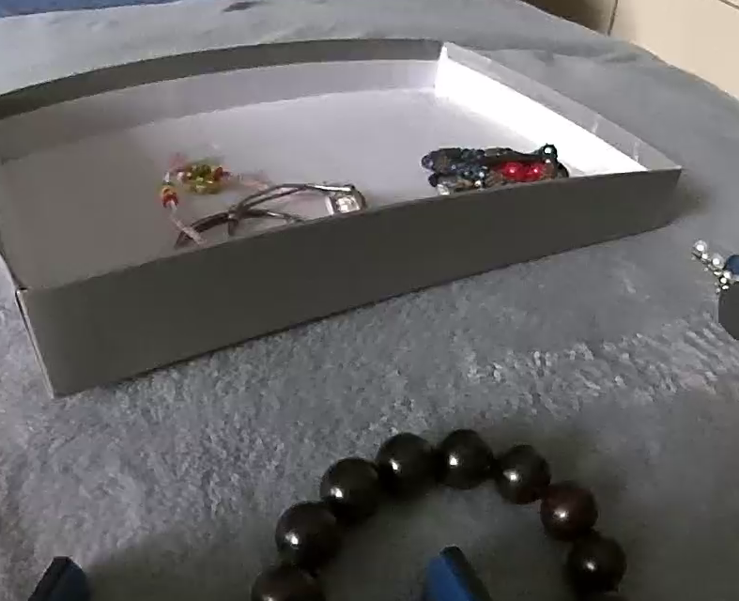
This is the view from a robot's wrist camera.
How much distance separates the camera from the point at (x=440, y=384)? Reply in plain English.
Maybe 0.160 m.
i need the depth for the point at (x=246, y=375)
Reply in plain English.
It's about 0.152 m away.
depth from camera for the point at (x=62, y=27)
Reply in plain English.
About 0.548 m from the camera.
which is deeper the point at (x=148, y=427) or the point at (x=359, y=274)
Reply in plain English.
Farther: the point at (x=359, y=274)
